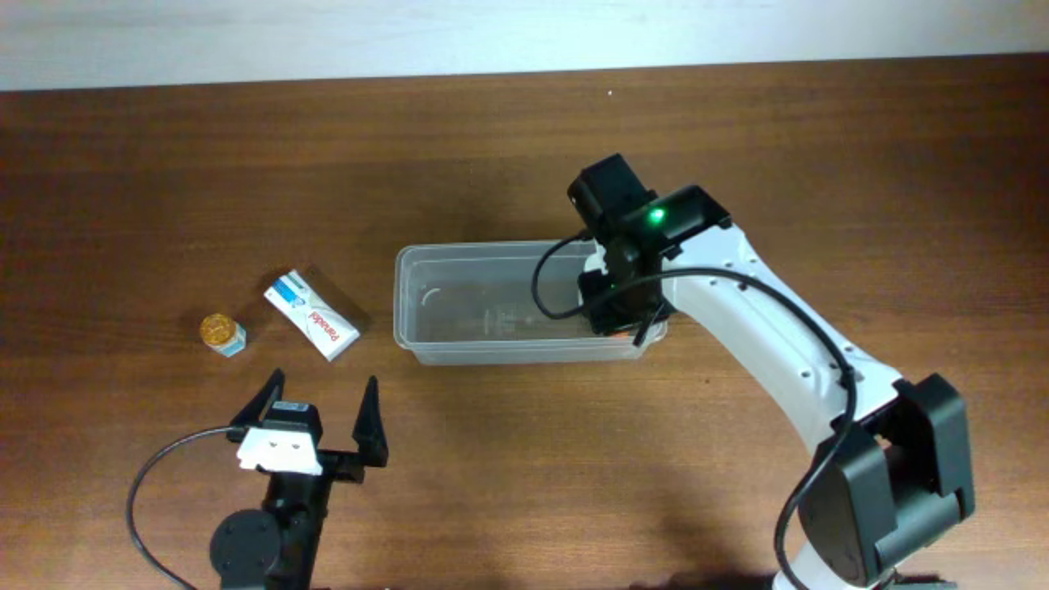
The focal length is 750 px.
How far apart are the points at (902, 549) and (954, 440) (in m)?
0.077
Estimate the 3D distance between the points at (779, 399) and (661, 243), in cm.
14.0
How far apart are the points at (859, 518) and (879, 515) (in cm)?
1.5
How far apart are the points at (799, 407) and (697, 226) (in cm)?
15.6
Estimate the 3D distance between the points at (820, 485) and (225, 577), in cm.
44.5
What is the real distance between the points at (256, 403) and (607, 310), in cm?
35.5
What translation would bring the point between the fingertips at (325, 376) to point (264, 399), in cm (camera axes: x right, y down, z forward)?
-5.2, 2.0, -2.7
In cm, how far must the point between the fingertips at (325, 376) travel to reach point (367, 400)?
6.4
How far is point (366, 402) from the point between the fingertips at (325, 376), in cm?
6.4
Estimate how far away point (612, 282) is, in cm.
71.3
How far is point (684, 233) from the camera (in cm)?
56.2
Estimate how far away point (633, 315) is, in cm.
73.6
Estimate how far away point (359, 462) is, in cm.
73.3
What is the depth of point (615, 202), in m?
0.643
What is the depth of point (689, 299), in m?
0.559
